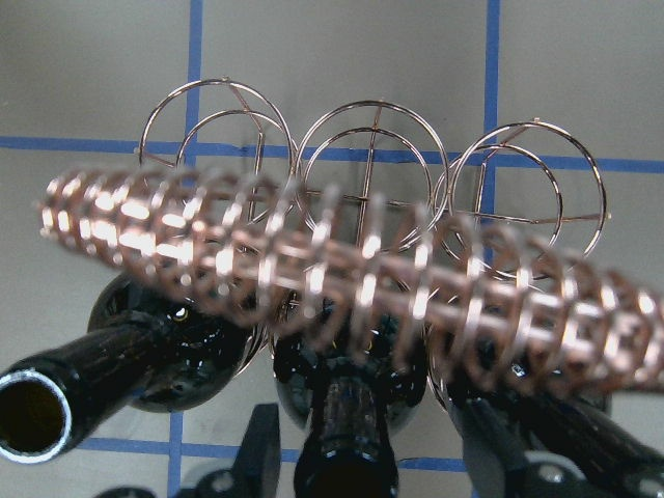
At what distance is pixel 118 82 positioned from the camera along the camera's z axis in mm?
382

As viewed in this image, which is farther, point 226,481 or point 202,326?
point 202,326

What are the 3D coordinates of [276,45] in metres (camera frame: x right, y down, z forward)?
(-0.049, -0.159, 0.378)

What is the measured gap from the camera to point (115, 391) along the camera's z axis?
0.470 feet

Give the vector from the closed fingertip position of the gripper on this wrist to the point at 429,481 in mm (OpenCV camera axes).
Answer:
(59, 123, 211)

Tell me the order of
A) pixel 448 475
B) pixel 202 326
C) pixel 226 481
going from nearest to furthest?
pixel 226 481 < pixel 202 326 < pixel 448 475

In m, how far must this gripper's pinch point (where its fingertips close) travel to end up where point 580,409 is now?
0.071

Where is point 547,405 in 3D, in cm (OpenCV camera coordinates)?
(7.5, 5.7, 17.2)

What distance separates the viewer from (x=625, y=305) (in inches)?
4.70

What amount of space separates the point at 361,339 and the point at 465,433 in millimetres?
53

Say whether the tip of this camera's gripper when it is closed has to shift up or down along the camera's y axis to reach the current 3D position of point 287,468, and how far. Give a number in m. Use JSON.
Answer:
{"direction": "down", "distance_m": 0.114}

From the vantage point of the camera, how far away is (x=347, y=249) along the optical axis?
128mm

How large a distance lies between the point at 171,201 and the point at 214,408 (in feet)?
0.921

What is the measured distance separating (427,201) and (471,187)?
3.5 centimetres

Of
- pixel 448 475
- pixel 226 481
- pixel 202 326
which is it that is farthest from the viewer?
pixel 448 475

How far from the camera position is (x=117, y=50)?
0.383 metres

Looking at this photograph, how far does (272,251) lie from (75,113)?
336mm

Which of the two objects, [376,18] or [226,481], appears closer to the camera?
[226,481]

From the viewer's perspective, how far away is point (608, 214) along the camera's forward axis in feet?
1.196

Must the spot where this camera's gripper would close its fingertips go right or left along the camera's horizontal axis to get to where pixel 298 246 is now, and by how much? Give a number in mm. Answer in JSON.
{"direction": "left", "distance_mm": 22}

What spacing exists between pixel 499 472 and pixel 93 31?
0.423 metres

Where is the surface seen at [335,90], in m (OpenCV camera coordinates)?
(-0.002, -0.122, 0.376)

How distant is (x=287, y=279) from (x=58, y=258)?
330 mm

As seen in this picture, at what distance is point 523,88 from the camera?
0.372m

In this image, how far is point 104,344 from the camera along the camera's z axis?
150 mm

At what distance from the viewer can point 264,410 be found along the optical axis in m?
0.147

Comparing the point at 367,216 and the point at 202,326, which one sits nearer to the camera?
the point at 202,326
